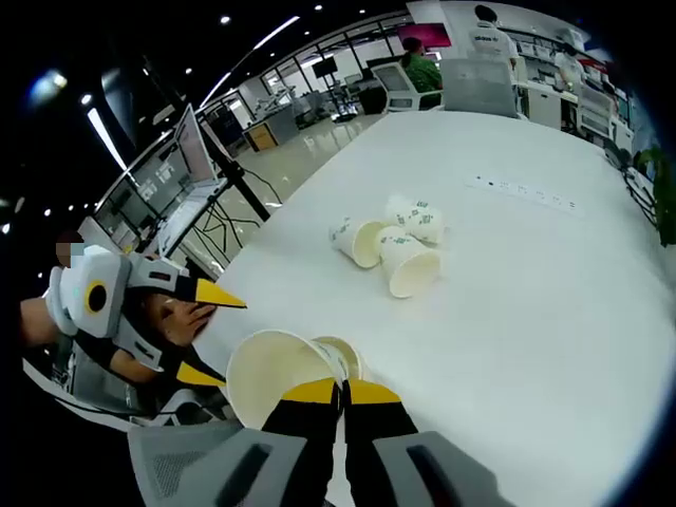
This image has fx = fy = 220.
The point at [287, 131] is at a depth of 4005 mm.
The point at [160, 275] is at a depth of 159 mm.
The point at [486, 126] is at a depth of 533 mm.
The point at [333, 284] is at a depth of 360 mm.
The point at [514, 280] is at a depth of 240 mm.
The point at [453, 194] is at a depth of 383 mm.
